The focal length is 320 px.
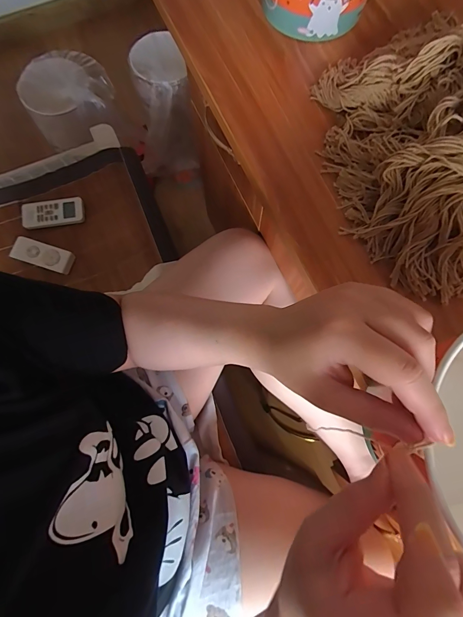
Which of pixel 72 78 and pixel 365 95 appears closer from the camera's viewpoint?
pixel 365 95

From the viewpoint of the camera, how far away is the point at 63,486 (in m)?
0.265

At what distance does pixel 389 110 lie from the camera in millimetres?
366

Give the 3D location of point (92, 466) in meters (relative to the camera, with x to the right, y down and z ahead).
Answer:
(-0.128, 0.146, 0.299)

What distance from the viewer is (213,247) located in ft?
1.684

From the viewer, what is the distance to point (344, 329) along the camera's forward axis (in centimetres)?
18.2

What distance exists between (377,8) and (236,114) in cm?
24.0

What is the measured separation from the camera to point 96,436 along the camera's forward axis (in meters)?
0.310

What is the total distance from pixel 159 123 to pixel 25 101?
0.960ft

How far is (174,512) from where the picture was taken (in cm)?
41.7

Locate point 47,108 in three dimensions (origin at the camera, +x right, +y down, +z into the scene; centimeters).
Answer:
(-40.8, -44.3, 71.8)

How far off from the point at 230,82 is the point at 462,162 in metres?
0.261

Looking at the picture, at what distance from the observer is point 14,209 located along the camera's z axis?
2.266ft

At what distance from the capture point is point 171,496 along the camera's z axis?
1.372 ft

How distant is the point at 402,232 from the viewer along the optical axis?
1.063ft

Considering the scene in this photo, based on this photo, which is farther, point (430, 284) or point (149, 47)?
point (149, 47)

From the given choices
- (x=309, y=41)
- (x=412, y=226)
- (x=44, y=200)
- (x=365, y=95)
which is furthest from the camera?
(x=44, y=200)

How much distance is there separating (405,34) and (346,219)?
9.87 inches

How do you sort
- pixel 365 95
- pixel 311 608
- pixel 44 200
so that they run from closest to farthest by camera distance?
pixel 311 608 < pixel 365 95 < pixel 44 200

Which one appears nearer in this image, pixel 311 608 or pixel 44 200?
pixel 311 608

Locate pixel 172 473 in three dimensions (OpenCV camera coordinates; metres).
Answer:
(-0.078, 0.219, 0.430)

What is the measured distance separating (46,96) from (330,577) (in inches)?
36.97

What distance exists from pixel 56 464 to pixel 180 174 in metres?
0.912
